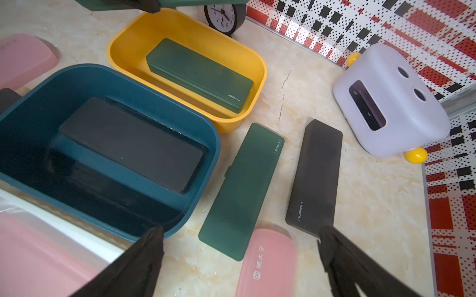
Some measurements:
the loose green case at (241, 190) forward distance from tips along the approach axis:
14.3 centimetres
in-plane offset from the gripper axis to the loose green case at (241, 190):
right: 0.2 centimetres, then down: 8.7 centimetres
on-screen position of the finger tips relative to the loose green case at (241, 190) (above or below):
below
